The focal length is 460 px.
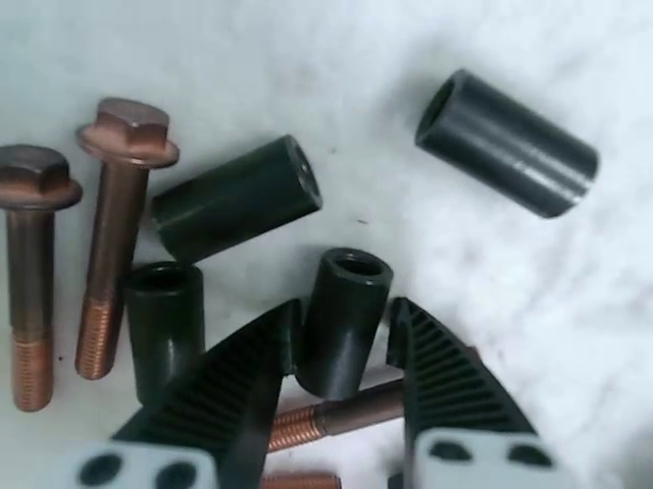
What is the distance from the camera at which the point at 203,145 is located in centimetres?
11.1

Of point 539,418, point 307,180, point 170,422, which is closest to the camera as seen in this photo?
point 170,422

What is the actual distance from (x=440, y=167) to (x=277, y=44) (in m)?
0.05

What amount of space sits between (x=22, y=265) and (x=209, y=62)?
0.07 metres

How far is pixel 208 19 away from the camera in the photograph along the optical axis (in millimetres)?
102

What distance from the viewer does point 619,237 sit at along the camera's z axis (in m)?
0.11

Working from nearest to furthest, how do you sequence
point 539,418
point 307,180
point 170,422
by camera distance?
point 170,422 → point 307,180 → point 539,418

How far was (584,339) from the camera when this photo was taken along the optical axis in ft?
0.41

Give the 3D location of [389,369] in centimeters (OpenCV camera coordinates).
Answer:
(1.6, 3.7, 13.6)

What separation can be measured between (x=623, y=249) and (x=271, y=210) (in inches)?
3.43

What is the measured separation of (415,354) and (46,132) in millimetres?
101

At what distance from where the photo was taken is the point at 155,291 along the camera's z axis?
0.11m

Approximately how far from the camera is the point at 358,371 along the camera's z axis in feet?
0.41

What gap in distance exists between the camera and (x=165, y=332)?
0.381 feet

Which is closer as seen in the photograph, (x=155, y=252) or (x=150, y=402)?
(x=150, y=402)

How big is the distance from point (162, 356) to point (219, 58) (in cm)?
7.4

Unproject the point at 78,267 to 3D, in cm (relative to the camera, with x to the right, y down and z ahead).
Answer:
(-7.1, 0.6, 12.7)

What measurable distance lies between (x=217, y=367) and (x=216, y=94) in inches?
2.45

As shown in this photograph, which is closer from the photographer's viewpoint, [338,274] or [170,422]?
[170,422]

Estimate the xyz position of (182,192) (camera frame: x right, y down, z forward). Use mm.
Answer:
(-36, -12, 107)

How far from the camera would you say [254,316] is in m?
0.13

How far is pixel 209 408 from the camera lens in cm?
9.0

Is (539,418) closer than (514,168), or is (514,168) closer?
(514,168)
